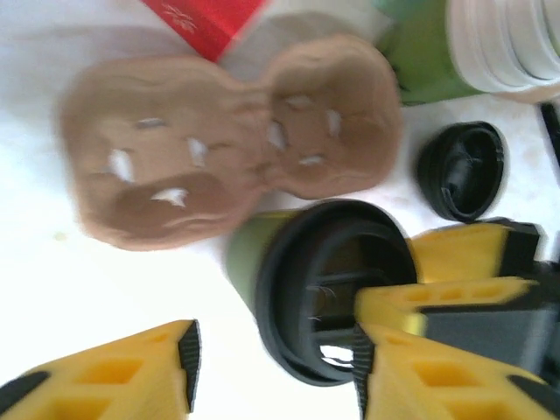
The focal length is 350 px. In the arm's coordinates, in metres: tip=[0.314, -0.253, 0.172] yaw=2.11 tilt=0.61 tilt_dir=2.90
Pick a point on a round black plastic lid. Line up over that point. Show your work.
Round black plastic lid: pixel (341, 247)
Going straight down, the gripper lands at: (174, 255)
Offset right in the image ≈ 0.056 m
Offset up in the image ≈ 0.017 m
Image right, in the arm's axes = (cos(yaw), sin(yaw)) = (cos(2.11), sin(2.11)) = (-0.513, 0.858)
Image up, in the arm's axes = (-sin(yaw), cos(yaw)) = (-0.858, -0.513)
Move = offset right × image right + offset up × image up = 0.056 × (-0.513, 0.858) + 0.017 × (-0.858, -0.513) = (-0.043, 0.039) m
Goal = tip + move = (0.314, -0.253) + (-0.043, 0.039) = (0.271, -0.214) m
Distance to move = √((-0.043)² + 0.039²) = 0.058 m
Lined up already (within 0.02 m)? 0.058 ≥ 0.02, so no
